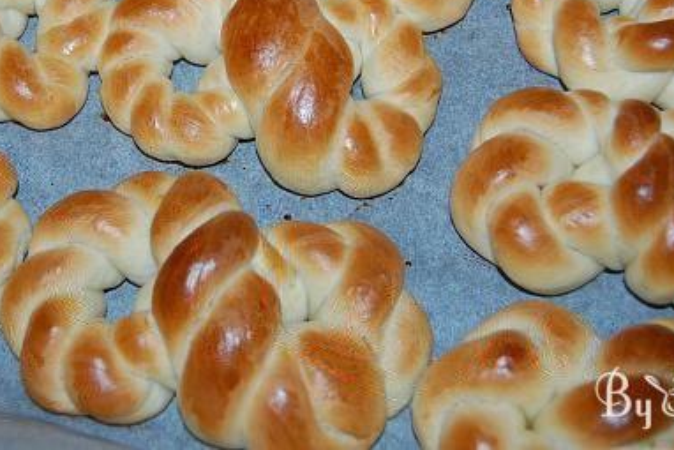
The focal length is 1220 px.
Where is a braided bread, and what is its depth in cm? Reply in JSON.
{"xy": [629, 202], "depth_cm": 37.7}
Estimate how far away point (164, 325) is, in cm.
36.6
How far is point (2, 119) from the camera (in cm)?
42.9
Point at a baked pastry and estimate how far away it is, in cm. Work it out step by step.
Pixel: (214, 318)
Endpoints: (13, 283), (426, 353)
Apparent span = sqrt((426 - 13)^2 + (353 - 283)^2) = 419 px
True span: about 12.9 cm
Depth = focal length * true span / apparent span = 1220 * 12.9 / 419 = 37.6 cm
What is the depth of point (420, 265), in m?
0.41
